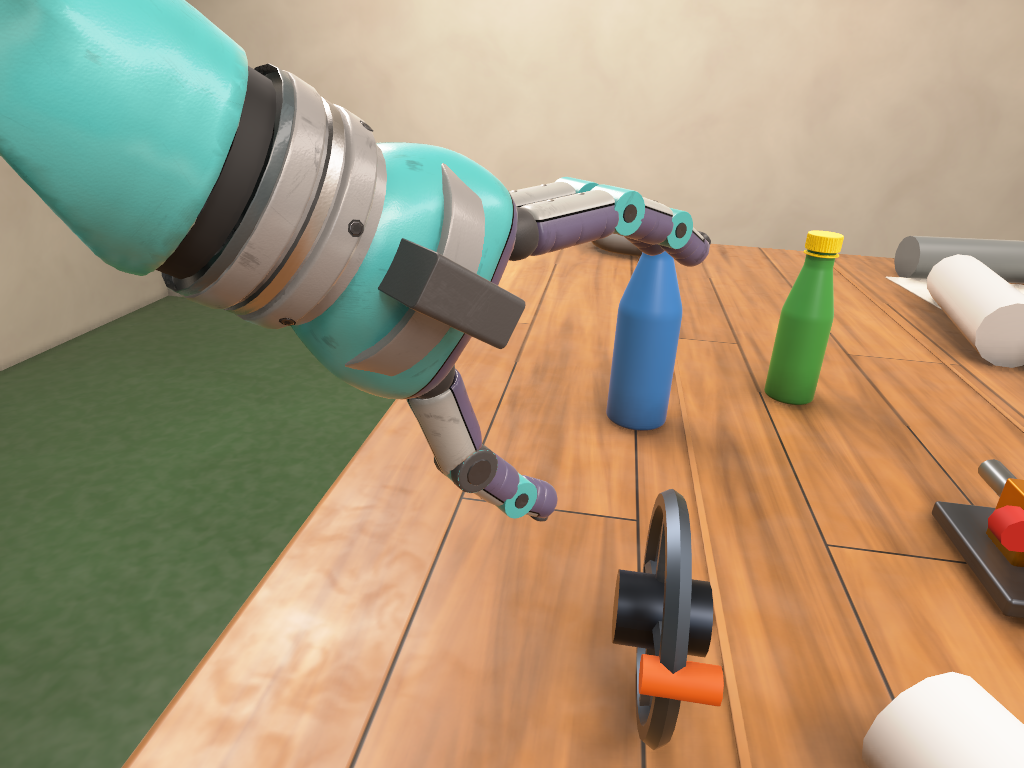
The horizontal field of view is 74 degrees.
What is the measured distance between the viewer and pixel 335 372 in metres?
0.195

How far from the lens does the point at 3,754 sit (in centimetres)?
112.8

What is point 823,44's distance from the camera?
2561mm

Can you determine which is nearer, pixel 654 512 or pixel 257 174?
pixel 257 174

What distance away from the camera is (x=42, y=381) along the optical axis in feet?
7.987

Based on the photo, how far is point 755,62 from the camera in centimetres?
261.8

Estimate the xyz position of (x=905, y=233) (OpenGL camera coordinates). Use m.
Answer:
(1.602, 0.613, -2.775)

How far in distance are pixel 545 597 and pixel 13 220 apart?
284.2 centimetres

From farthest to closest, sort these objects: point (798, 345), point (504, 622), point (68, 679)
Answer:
point (68, 679), point (798, 345), point (504, 622)

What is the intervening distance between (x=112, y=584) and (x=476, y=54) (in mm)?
2295

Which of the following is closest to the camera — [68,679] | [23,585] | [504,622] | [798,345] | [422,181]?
[422,181]

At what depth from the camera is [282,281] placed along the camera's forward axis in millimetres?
156

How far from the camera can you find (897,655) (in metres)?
0.413

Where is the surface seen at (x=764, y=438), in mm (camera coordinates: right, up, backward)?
(247, -53, -666)

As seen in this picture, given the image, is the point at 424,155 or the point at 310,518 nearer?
the point at 424,155

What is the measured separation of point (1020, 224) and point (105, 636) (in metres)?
3.326

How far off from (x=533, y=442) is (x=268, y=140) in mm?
507

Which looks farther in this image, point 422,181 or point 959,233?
point 959,233

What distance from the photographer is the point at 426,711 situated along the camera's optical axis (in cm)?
36.0

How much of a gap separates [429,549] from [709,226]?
2.676 metres

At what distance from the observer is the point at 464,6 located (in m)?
2.697

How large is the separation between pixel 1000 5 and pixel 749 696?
302.1 centimetres

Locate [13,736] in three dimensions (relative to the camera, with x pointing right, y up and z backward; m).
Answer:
(-0.847, -0.599, -1.158)
